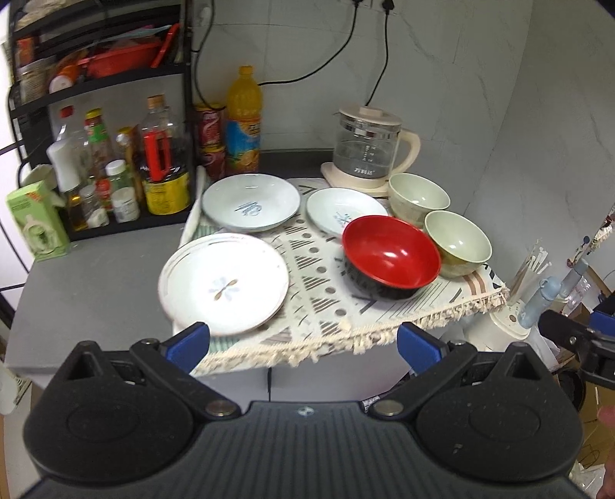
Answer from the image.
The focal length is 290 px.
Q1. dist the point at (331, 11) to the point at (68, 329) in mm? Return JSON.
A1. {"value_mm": 842}

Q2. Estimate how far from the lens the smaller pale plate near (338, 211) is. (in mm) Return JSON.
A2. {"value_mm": 618}

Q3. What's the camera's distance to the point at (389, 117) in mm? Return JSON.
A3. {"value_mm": 595}

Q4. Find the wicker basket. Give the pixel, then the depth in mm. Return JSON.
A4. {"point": null, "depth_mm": null}

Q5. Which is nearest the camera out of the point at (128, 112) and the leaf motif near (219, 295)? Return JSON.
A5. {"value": "leaf motif near (219, 295)"}

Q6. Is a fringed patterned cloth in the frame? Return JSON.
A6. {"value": true}

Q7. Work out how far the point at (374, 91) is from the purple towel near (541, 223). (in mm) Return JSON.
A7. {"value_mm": null}

